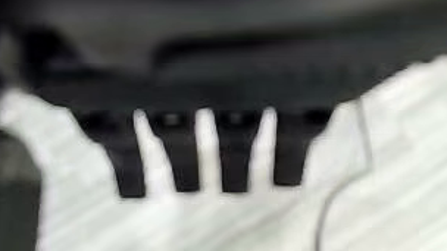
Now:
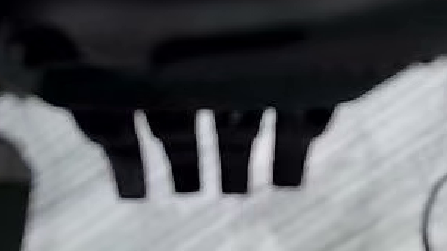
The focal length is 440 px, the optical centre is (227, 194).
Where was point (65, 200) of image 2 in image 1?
out of view
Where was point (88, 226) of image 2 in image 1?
out of view
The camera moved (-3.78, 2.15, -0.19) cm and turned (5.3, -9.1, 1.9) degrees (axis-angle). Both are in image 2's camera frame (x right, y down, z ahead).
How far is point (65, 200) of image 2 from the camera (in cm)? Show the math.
Same point in image 1: out of view, so can't triangulate
Depth ≈ 70.9 cm
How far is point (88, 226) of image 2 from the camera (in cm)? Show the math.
Same point in image 1: out of view, so can't triangulate
Depth ≈ 69.7 cm
